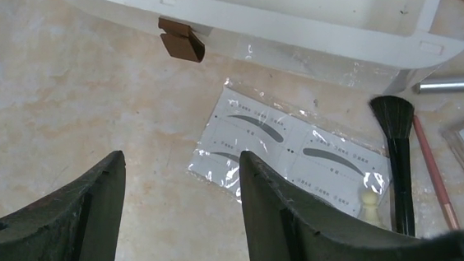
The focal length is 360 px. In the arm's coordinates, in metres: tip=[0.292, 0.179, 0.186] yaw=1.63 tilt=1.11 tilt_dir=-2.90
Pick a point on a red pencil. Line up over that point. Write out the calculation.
Red pencil: pixel (452, 221)
Going straight down, the gripper lands at: (254, 170)
Offset right in the picture: about 0.141 m
Offset up in the picture: about -0.037 m
Picture right, in the arm's axes = (cos(yaw), sin(yaw)) = (cos(1.63), sin(1.63)) = (-0.059, 0.998)
Picture up, in the arm's axes = (-sin(yaw), cos(yaw)) = (-0.998, -0.059)
Move = offset right * picture right + offset up * picture up = 0.141 * (-0.059, 0.998) + (-0.037) * (-0.998, -0.059) = (0.029, 0.143) m
Target = tip + move = (0.292, 0.179) + (0.029, 0.143) = (0.321, 0.322) m
Distance to move = sqrt(0.029^2 + 0.143^2) = 0.146 m
Lined up already (within 0.02 m)? 0.146 >= 0.02, so no
